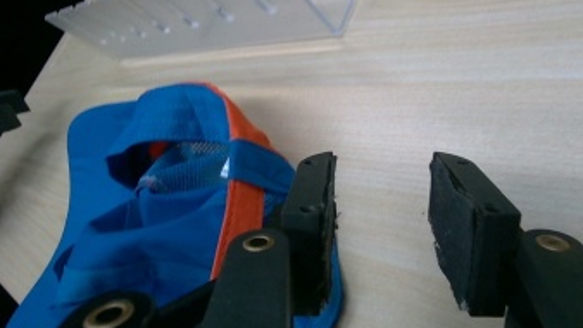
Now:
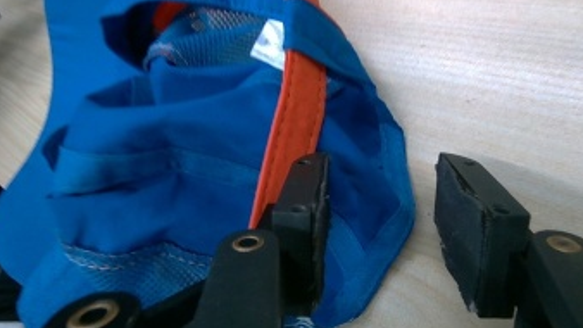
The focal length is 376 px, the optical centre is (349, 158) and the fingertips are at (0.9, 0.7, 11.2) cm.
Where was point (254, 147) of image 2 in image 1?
[209, 254]
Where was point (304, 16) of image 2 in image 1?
[244, 152]
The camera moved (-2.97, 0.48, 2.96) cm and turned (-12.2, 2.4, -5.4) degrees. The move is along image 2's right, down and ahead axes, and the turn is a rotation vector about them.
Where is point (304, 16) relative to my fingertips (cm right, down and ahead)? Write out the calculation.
In image 1: (244, 152)
Lens distortion: small
With the camera's turn undone = (244, 152) rotated by (12.2, -2.4, 5.4) degrees = (228, 59)
Disparity in x = 228 - 304 = -76 px
Pixels from centre = 228 - 349 = -121 px
Depth = (focal length * move right - pixels from centre * move ahead) / disparity = (376 * (-2.97) - (-121) * 2.96) / (-76) = (-1116.72 - (-358.16)) / (-76) = -758.56 / (-76) = 10.0 cm
Right of the camera = (x - centre x) * depth / focal length = (304 - 349) * 10.0 / 376 = -1.2 cm
Down from the camera = (y - centre y) * depth / focal length = (16 - 158) * 10.0 / 376 = -3.8 cm
From the fingertips = (right, down, depth) - fingertips = (-1.2, -3.8, 10.0) - (0.9, 0.7, 11.2) = (-2.1, -4.5, -1.2) cm
Would the fingertips close on that exact spot? no
